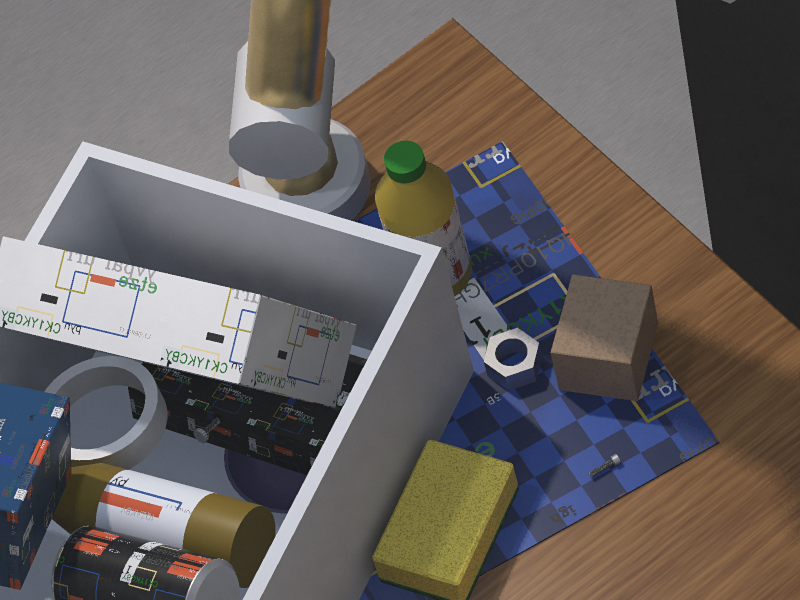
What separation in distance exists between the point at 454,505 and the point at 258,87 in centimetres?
35.1

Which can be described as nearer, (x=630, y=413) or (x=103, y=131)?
(x=630, y=413)

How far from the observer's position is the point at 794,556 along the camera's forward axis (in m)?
2.568

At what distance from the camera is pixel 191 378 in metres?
2.644

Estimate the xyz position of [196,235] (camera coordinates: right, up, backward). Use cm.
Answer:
(-15.5, 4.9, -268.3)

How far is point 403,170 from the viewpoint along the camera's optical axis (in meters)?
2.617

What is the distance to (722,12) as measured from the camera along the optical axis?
3.041m

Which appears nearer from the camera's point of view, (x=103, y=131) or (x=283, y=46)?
(x=283, y=46)

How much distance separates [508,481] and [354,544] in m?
0.128

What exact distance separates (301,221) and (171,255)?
0.574ft

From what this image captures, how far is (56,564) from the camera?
2.490m

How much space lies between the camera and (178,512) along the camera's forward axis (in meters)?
2.506

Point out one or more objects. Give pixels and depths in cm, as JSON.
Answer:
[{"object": "bolt", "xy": [606, 465], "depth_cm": 262.6}, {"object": "bottle", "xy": [423, 207], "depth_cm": 264.0}]

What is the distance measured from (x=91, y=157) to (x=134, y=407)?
191 millimetres

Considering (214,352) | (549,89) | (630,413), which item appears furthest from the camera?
(549,89)

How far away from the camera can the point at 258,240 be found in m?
2.646

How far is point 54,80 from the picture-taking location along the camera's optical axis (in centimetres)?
375.9

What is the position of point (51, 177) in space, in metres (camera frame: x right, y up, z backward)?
(-0.364, 0.128, -3.689)
